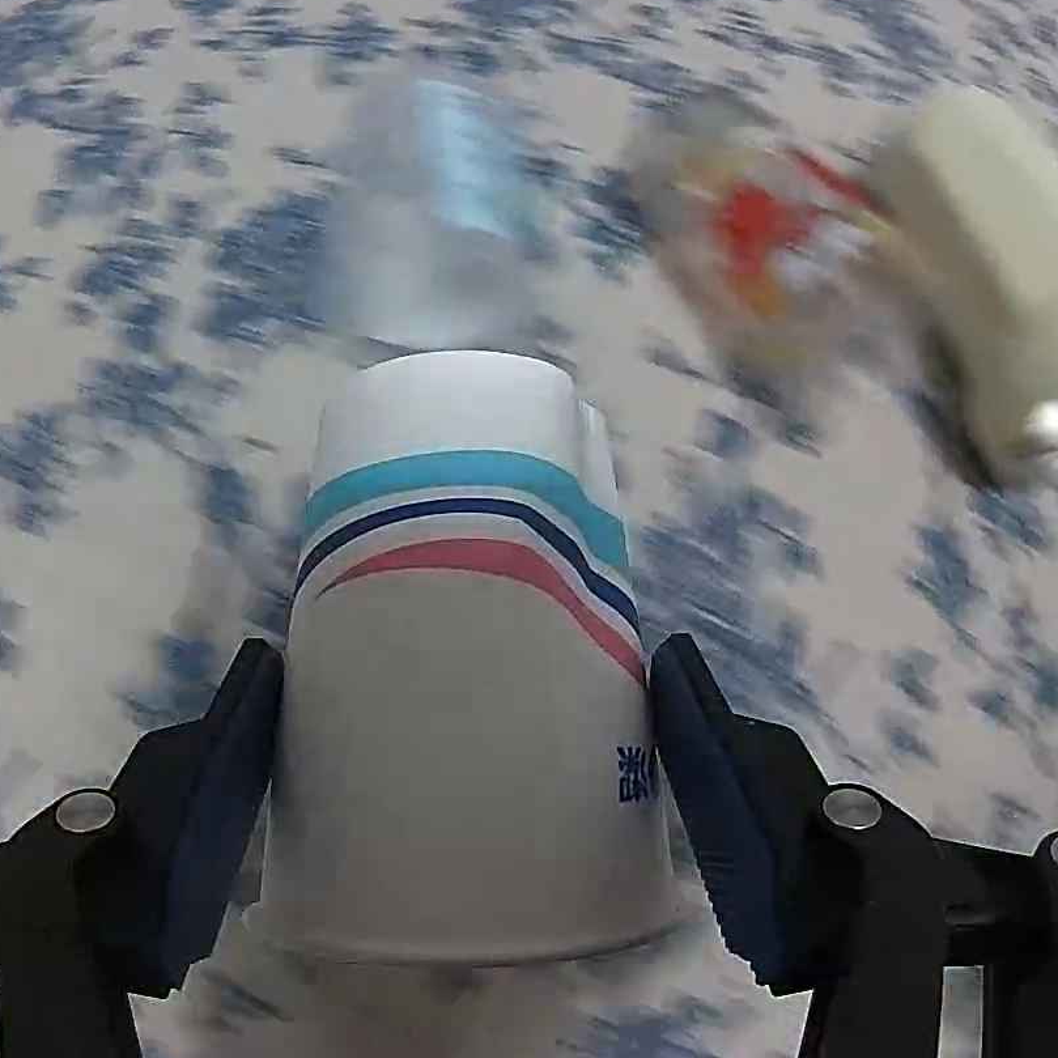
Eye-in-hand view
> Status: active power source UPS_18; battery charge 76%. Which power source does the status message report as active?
The active power source is reported as UPS_18.
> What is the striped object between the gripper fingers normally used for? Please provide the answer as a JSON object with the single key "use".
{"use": "holding beverages for drinking"}
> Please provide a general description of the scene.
A black two-fingered gripper is positioned around a white, upside-down cup decorated with turquoise, dark blue and pink stripes. Beyond it are several motion-blurred objects, including a translucent one with a light blue patch, one with red and yellow markings, and a cream-coloured one at the right. They appear against a pale surface with a mottled blue pattern.
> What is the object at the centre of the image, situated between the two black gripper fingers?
A white cup with coloured stripes.
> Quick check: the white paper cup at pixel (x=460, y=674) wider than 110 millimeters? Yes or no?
No
